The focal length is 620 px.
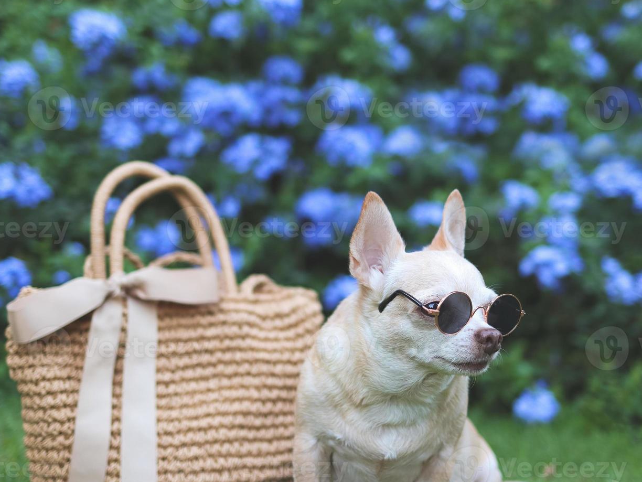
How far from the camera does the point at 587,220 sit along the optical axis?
372 centimetres

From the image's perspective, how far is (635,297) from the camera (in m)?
3.34

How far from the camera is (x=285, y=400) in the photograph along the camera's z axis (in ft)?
7.83

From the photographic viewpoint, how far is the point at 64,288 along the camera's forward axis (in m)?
2.05

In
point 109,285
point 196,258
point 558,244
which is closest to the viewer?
point 109,285

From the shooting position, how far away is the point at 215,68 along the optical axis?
397cm

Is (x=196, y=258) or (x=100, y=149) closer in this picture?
(x=196, y=258)

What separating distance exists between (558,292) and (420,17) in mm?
1952

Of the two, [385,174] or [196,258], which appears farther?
[385,174]

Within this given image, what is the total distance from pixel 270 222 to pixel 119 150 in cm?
92

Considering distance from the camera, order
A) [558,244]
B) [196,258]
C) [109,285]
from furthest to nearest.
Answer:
[558,244] > [196,258] > [109,285]

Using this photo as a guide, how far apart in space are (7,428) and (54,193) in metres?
1.25

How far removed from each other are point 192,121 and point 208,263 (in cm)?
131

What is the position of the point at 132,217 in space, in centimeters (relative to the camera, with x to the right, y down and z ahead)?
(-107, -13, 354)

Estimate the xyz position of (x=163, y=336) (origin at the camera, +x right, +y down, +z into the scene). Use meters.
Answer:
(-0.56, 0.34, 2.23)

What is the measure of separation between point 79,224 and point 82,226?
0.04m

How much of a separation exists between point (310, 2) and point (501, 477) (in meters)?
3.04

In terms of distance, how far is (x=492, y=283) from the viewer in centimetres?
359

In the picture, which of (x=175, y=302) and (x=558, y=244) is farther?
(x=558, y=244)

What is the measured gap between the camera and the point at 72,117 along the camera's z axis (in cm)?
344

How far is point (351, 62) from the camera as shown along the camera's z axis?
3808 mm

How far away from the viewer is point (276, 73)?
3653mm

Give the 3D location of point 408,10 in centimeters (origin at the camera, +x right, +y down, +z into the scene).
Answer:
(57, -150, 408)
